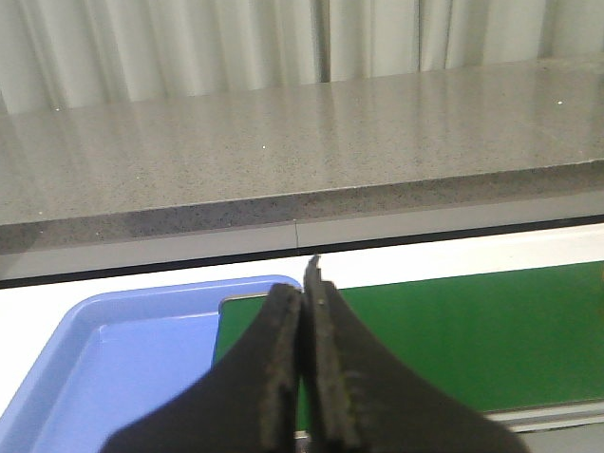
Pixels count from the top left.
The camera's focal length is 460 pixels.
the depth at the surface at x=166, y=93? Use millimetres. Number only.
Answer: 1183
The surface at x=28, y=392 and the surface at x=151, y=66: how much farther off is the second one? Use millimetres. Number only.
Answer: 731
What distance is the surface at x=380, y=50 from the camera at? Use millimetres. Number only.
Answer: 1136
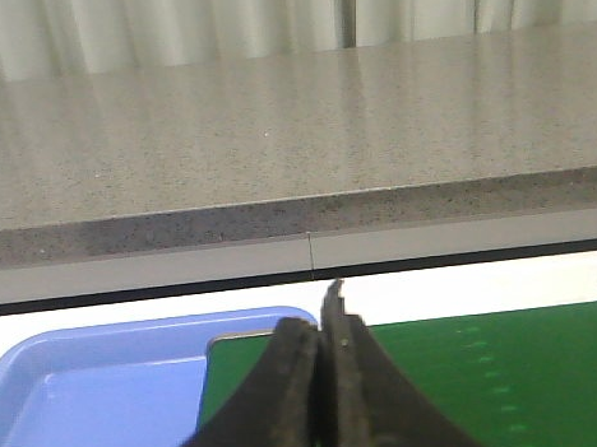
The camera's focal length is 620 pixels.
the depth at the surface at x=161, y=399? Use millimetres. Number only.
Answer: 502
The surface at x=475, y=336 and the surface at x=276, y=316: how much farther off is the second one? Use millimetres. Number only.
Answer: 115
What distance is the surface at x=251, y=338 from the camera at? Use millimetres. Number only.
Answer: 444
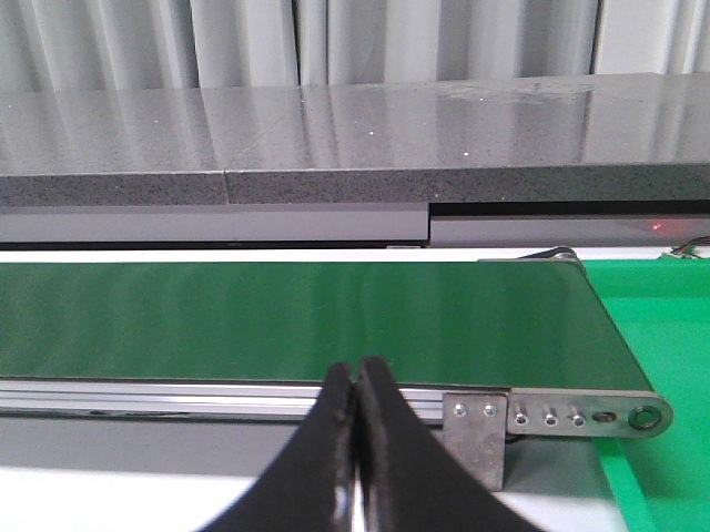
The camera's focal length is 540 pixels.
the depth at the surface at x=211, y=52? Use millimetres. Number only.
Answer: 1181
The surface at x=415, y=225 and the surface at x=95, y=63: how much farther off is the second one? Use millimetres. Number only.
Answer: 640
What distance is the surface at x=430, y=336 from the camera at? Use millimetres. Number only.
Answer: 339
